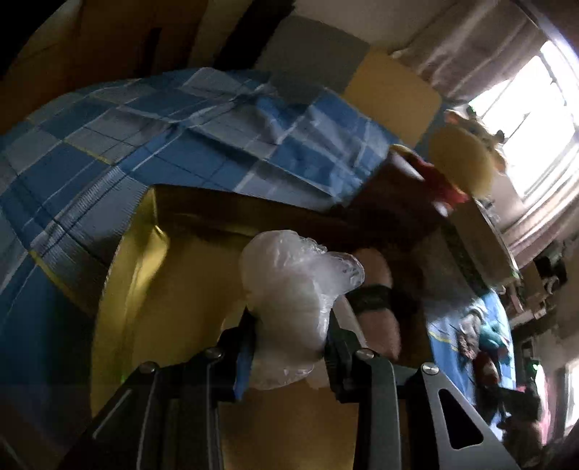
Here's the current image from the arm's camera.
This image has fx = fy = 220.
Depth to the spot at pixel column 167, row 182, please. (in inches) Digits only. 9.1
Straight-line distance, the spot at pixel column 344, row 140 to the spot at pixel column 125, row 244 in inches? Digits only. 20.4
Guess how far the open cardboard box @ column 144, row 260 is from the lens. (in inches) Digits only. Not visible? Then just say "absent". 6.7
